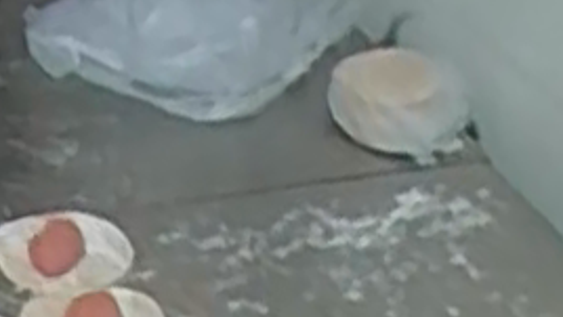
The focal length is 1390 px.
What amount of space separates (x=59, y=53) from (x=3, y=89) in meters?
0.055

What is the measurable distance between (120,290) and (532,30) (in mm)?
383

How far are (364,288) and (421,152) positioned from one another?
150 millimetres

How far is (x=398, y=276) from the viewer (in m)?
0.902

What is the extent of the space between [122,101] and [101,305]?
0.257 m

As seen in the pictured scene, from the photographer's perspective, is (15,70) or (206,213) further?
(15,70)

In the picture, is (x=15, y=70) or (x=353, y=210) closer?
(x=353, y=210)

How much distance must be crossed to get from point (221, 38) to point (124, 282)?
9.25 inches

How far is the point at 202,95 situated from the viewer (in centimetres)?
103.1

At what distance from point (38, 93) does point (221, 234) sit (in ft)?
0.751

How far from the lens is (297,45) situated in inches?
41.41

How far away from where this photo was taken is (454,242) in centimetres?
93.5

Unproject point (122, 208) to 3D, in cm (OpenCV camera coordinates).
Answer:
(-10.7, 3.4, 93.1)

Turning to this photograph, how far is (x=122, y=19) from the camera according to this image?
110.8 centimetres

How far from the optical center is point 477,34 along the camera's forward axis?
1073 millimetres

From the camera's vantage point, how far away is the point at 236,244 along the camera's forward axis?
35.04 inches

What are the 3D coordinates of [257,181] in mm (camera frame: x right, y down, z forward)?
(-16, 16, 949)

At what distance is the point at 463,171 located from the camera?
1016mm

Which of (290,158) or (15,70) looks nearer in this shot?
(290,158)

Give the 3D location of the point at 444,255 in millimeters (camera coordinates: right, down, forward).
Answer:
(107, 64, 920)

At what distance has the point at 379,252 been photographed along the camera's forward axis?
0.915 metres
